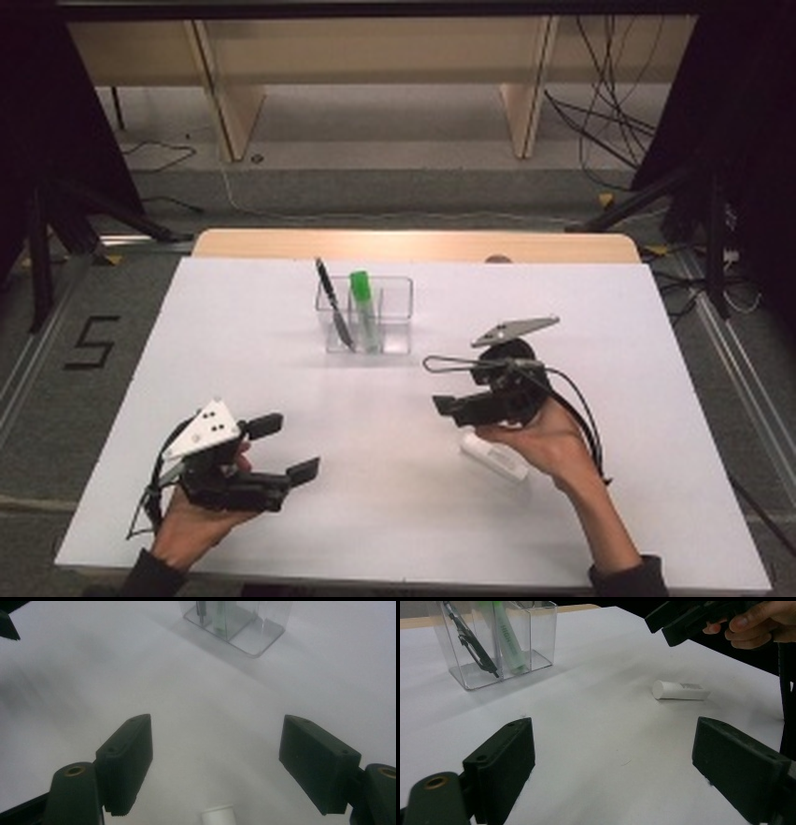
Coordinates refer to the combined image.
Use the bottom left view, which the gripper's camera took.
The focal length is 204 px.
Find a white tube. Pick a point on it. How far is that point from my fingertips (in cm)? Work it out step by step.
Where the fingertips would meet: at (213, 725), depth ≈ 11.2 cm
White tube: at (217, 816), depth ≈ 14.3 cm
Forward = object depth − fingertip depth = 14.3 − 11.2 = 3.1 cm
Right of the fingertips ≈ 0.6 cm
Down from the fingertips ≈ 6.6 cm
Distance = √(forward² + right² + down²) = √(3.1² + 0.6² + 6.6²) = 7.3 cm
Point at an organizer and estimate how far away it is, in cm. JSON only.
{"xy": [238, 619], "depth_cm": 20.1}
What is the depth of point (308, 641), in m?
0.23
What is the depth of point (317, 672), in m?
0.21
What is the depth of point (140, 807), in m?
0.18
